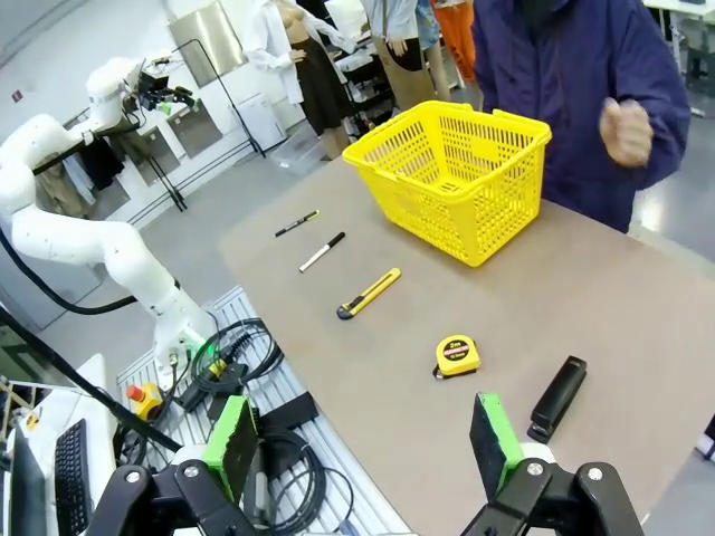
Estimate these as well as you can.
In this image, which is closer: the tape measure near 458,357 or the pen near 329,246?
The tape measure is the nearer one.
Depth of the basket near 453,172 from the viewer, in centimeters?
91.3 centimeters, roughly.
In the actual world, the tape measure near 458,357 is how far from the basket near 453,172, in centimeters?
Best guess: 50.6 centimeters.
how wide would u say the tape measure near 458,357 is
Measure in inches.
Looks like 2.3 inches.
